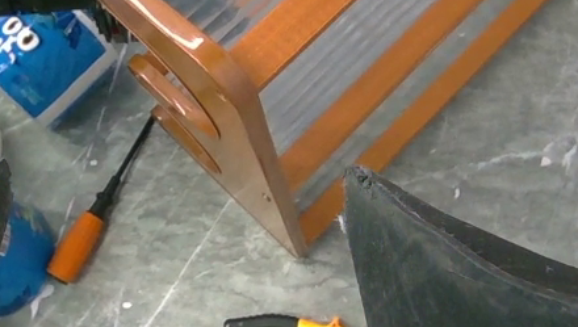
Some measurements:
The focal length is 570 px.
Prompt: distance from camera to the spot at pixel column 302, row 267, in cm? Reply in plain English.
Response: That's 48.8 cm.

Prompt: In this picture, how far from the camera is the spot at pixel column 515, row 229, in cm? Reply in plain English.
Response: 48.3 cm, roughly.

Prompt: Tell me the distance from the viewpoint to the spot at pixel column 33, row 242. I need it in cm. Reply in plain English.
Response: The depth is 47.7 cm.

Prompt: Using depth, how far is the spot at pixel column 515, row 229 from the spot at pixel column 302, row 267, in cm? Reply in plain English.
Response: Approximately 16.7 cm.

Prompt: Quick one: depth of the spot at pixel column 440, row 70, in cm? Reply in plain English.
Response: That's 53.9 cm.

Prompt: In this picture, how far from the camera is the spot at pixel column 352, row 97, in cm? Reply in plain English.
Response: Approximately 41.1 cm.

